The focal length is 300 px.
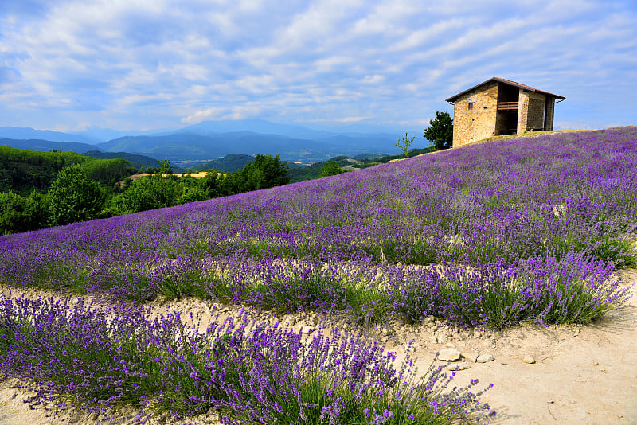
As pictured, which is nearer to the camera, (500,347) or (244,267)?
(500,347)

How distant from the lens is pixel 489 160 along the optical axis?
721 cm

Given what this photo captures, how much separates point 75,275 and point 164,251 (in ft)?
3.69

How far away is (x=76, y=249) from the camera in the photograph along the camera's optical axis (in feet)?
15.9

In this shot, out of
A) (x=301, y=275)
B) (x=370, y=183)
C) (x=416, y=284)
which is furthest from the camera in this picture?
(x=370, y=183)

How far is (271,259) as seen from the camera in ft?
11.0

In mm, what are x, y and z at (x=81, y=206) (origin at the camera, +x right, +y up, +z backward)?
(-13175, 332, -16469)

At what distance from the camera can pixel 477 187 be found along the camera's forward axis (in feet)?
16.0

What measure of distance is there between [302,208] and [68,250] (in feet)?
12.9

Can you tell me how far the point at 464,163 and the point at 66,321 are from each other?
7777 mm

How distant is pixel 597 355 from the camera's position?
177 centimetres

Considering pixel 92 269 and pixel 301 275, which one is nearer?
pixel 301 275

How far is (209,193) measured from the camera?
31672 millimetres

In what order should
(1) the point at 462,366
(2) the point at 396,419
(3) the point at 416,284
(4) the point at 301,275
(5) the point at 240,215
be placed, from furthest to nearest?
(5) the point at 240,215, (4) the point at 301,275, (3) the point at 416,284, (1) the point at 462,366, (2) the point at 396,419

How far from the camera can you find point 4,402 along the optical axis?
210 centimetres

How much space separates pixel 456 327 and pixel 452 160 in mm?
7033

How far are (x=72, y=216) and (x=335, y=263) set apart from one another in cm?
1873

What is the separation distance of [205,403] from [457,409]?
134cm

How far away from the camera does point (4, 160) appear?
2953 inches

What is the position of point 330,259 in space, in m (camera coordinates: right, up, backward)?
(0.13, -0.50, -3.18)

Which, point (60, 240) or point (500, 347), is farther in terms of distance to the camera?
point (60, 240)

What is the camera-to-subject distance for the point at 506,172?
557 centimetres

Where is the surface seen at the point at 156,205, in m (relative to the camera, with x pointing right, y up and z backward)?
(-10.70, 0.45, -19.55)
